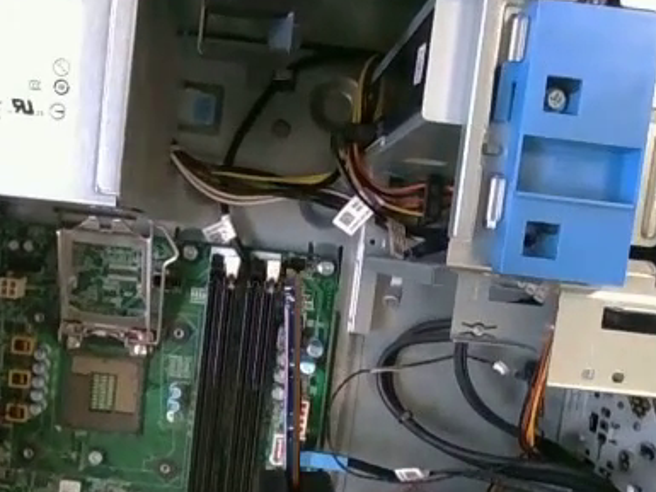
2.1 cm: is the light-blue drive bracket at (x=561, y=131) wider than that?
Yep.

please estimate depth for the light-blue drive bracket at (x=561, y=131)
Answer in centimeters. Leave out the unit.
20.0

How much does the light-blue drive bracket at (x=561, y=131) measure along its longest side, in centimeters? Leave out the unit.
8.2

